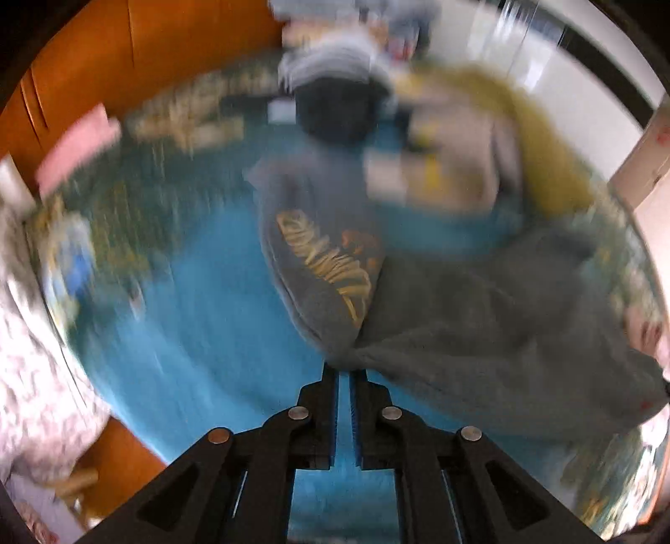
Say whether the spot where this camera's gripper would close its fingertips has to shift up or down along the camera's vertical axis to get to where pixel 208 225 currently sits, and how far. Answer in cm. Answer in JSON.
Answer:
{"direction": "up", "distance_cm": 10.6}

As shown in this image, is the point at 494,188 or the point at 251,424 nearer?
the point at 251,424

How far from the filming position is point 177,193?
0.849ft

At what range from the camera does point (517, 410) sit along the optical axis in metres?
0.15

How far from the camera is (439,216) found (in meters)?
0.28

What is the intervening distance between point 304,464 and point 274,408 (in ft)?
0.40

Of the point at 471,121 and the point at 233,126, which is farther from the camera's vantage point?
the point at 233,126

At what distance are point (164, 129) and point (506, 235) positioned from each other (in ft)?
2.00

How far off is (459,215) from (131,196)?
427 mm

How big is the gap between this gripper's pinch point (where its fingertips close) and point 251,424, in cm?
9.7

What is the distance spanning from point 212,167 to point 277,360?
0.27 metres

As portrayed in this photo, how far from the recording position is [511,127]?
22.4 cm

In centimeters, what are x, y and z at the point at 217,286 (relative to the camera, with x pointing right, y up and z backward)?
(-10.8, 0.7, -21.3)

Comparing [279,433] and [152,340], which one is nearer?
[279,433]

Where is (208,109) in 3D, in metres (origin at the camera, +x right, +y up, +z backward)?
(-0.260, 0.371, -0.369)

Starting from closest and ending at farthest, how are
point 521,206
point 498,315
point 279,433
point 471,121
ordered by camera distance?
point 279,433
point 498,315
point 471,121
point 521,206

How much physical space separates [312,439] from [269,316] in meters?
0.15

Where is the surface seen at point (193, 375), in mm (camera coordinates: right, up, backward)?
(-117, -66, -176)

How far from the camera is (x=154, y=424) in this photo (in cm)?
15.1

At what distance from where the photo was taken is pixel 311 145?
31.6 centimetres

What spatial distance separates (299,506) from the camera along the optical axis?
0.14 m

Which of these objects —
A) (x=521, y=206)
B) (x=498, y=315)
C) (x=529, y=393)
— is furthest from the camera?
(x=521, y=206)

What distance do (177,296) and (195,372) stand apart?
0.07m

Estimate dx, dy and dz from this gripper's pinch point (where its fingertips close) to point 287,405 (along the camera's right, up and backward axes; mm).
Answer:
(-37, -48, -45)

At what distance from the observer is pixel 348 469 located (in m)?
0.16

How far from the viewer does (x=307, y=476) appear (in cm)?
15.3

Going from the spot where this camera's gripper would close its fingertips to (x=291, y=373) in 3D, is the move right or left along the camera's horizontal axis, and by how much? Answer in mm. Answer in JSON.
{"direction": "left", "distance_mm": 36}
